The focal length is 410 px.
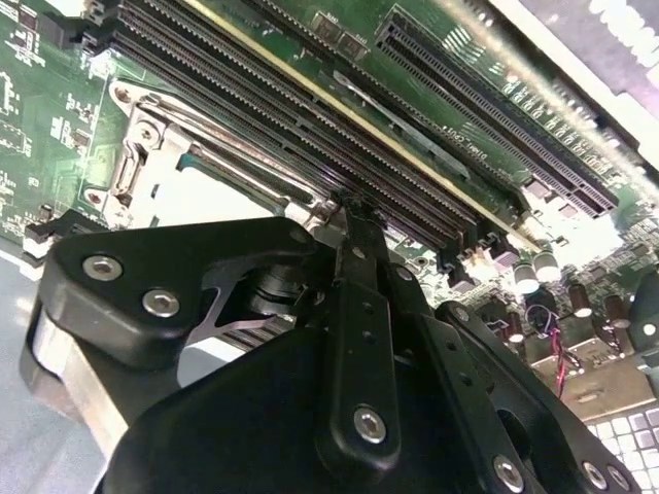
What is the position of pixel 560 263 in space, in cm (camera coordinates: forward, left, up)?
(15.6, -9.0, -0.7)

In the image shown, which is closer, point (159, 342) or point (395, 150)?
point (159, 342)

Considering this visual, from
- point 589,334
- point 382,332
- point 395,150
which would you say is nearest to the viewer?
point 382,332

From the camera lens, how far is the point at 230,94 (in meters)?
0.128

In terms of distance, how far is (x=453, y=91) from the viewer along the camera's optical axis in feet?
0.352

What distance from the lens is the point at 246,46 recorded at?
0.117 metres

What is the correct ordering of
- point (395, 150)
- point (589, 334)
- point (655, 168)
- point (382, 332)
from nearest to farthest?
point (655, 168) → point (382, 332) → point (395, 150) → point (589, 334)

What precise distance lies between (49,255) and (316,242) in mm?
69

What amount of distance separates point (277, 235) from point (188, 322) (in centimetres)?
4.5

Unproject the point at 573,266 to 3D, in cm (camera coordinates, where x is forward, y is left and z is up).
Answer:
(15.6, -9.4, -0.8)

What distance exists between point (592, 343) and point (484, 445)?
124 mm

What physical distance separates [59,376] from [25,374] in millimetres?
12

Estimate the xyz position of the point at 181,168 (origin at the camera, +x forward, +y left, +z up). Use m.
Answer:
(0.146, 0.052, 0.027)

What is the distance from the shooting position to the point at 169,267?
3.08 inches

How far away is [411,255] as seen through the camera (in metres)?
0.169

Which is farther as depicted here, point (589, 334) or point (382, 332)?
point (589, 334)

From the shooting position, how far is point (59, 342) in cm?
6.9

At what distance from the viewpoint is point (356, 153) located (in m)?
0.135

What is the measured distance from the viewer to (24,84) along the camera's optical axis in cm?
14.1

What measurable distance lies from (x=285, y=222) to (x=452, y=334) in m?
0.055

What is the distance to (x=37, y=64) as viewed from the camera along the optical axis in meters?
0.135

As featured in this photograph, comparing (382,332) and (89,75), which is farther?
(89,75)

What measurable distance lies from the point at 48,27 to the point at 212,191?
6.6 cm
